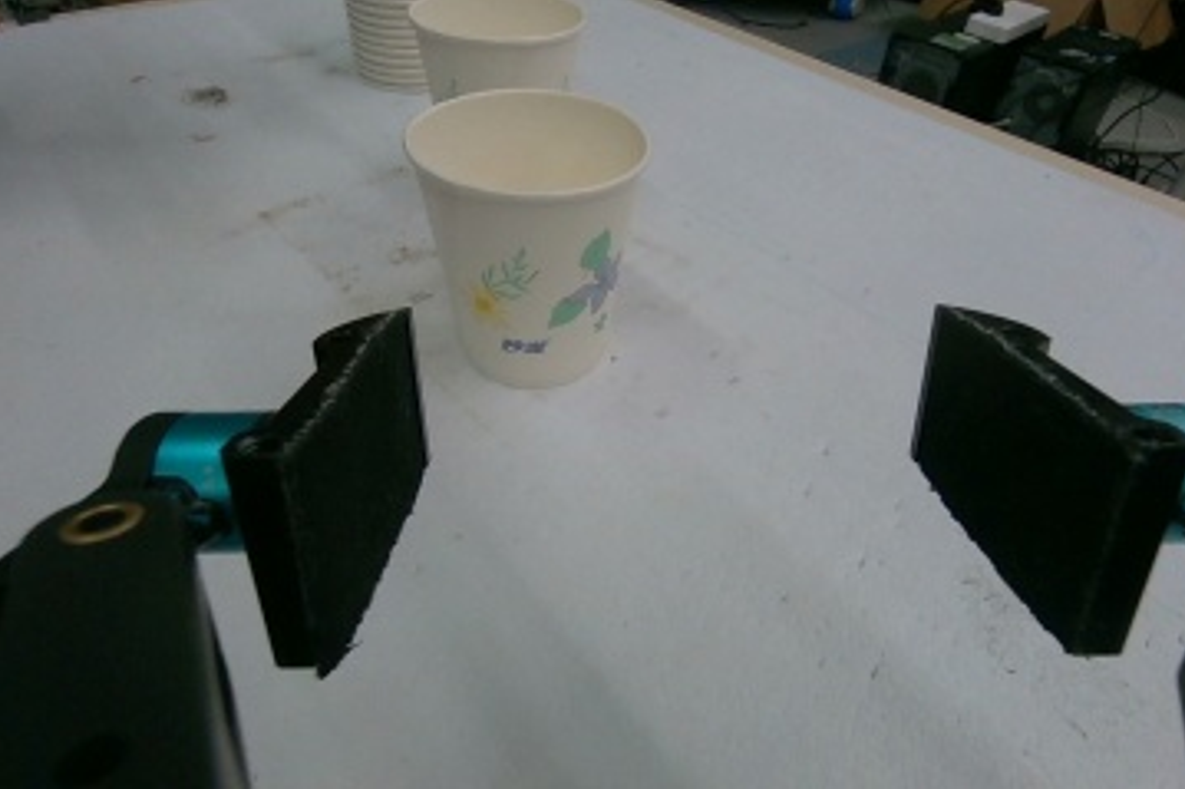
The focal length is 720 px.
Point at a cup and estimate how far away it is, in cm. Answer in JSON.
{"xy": [529, 156], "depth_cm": 24.5}
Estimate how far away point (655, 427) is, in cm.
24.2
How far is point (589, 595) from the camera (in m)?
0.20
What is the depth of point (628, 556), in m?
0.21
